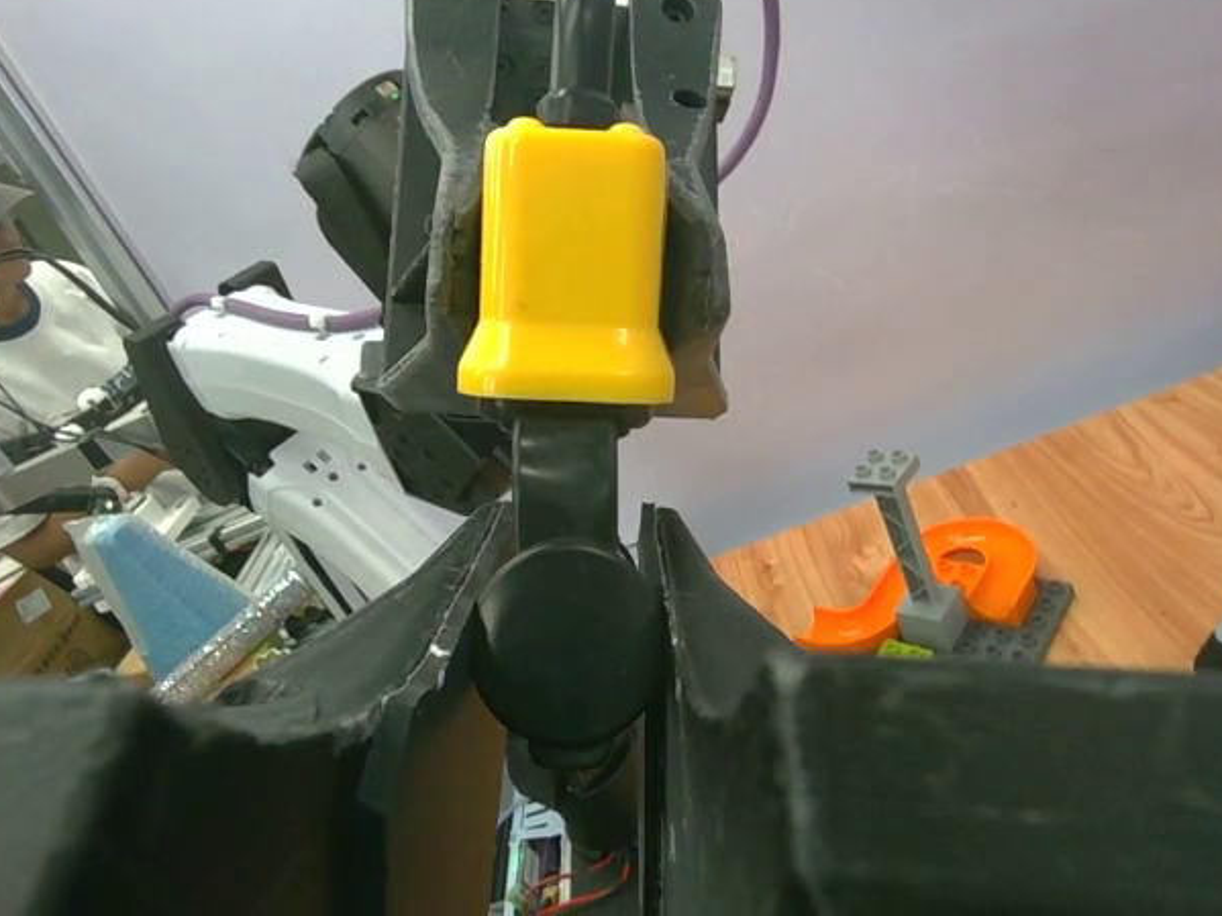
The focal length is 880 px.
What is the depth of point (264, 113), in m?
0.660
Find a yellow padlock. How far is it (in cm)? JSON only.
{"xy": [568, 264], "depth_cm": 10.6}
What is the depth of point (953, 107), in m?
0.663
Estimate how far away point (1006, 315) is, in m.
0.731
